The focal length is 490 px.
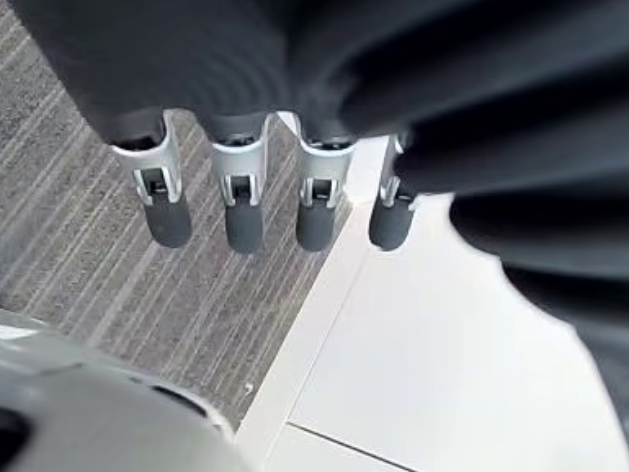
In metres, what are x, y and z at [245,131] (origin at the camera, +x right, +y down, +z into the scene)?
(-0.018, -0.027, 0.129)

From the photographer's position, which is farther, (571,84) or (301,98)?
(301,98)

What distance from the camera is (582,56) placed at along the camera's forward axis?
4.9cm

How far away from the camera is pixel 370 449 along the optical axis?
1.954 ft

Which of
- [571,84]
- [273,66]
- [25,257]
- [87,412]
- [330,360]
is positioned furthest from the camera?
[330,360]

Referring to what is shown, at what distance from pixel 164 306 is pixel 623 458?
0.543 m

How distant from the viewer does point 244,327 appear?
0.766 meters

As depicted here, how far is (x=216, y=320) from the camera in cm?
73.2

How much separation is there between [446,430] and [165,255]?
418 millimetres

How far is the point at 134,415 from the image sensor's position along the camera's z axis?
205mm

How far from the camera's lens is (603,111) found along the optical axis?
0.169ft

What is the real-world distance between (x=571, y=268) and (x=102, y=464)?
0.168 meters

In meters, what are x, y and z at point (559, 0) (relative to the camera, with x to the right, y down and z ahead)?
(0.023, -0.022, 0.048)

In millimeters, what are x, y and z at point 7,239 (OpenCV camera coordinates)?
(-345, 4, 549)

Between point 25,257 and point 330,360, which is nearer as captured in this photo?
point 25,257

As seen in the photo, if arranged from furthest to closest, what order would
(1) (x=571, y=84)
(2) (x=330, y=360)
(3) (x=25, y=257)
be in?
(2) (x=330, y=360) → (3) (x=25, y=257) → (1) (x=571, y=84)

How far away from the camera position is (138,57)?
7.7cm

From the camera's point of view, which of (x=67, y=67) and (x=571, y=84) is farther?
(x=67, y=67)

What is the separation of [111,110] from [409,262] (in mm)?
662

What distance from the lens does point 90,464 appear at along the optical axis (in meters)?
0.168

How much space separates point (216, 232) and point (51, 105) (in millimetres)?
264

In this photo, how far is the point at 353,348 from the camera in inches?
27.86

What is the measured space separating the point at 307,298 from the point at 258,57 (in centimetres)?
78.8
